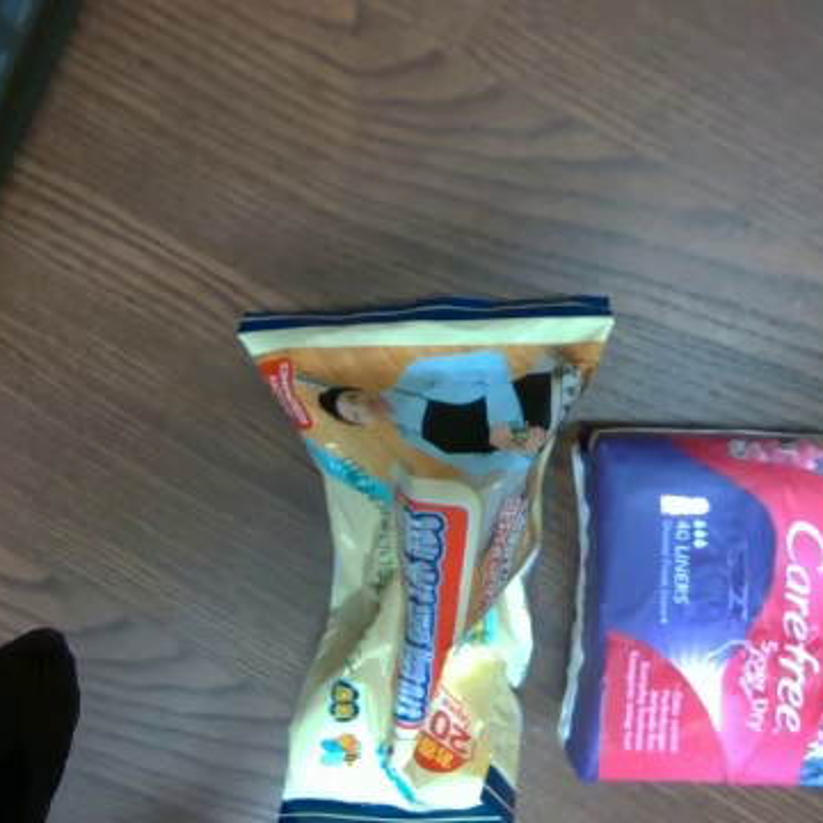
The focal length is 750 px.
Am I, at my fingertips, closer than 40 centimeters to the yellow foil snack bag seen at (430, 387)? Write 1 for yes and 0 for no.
1
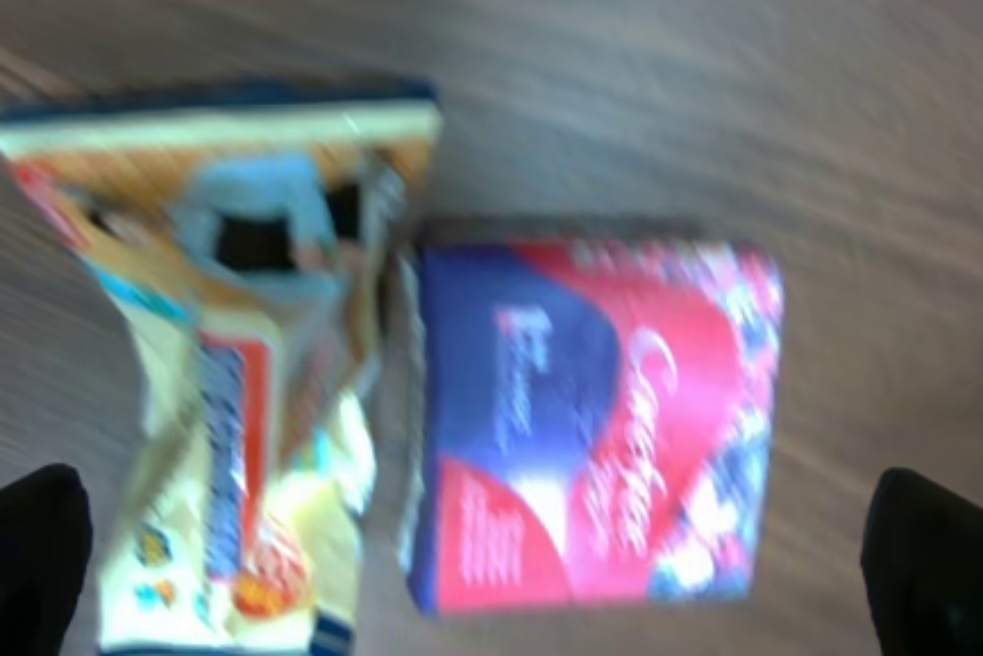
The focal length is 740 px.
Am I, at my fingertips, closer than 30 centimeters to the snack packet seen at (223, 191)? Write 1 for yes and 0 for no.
1
